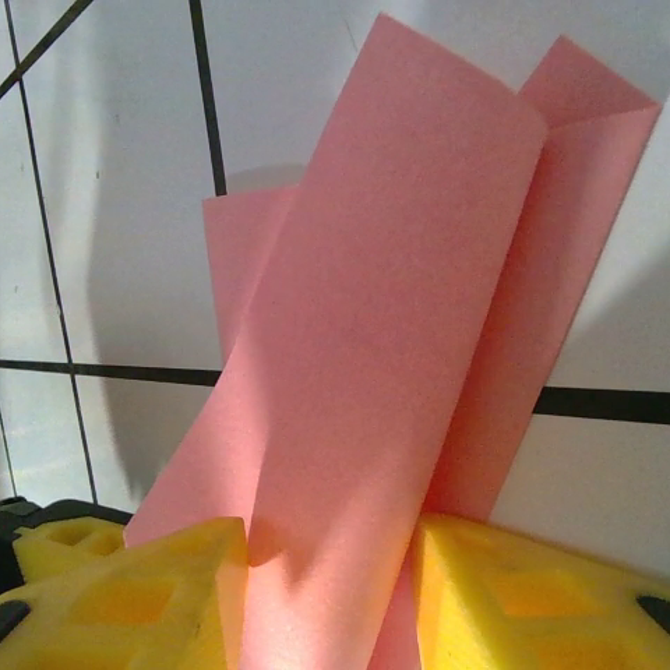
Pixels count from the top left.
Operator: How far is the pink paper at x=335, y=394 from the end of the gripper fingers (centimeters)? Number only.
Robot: 2.9
